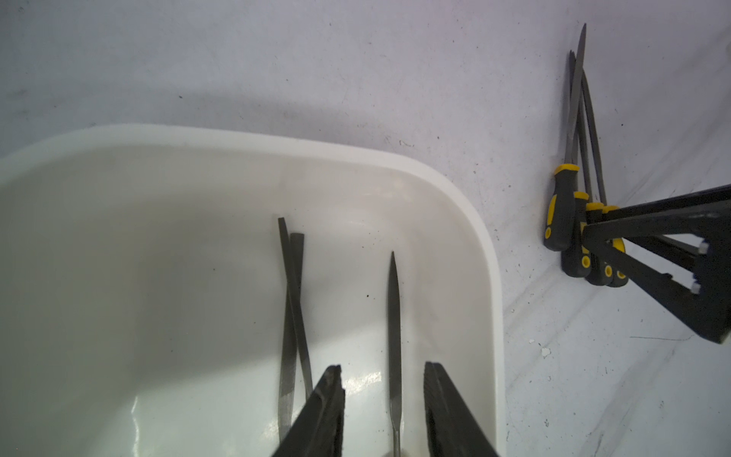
Q1. What's the lateral misalignment of the blade located at column 582, row 39 relative to the jaws (cm)? Format: JSON Count right as positive.
A1. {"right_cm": 17.7}

Q2. wrist view, how much up or down to line the jaws with the blade located at column 582, row 39 (cm)? Format: JSON Count up as positive.
A2. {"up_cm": 12.6}

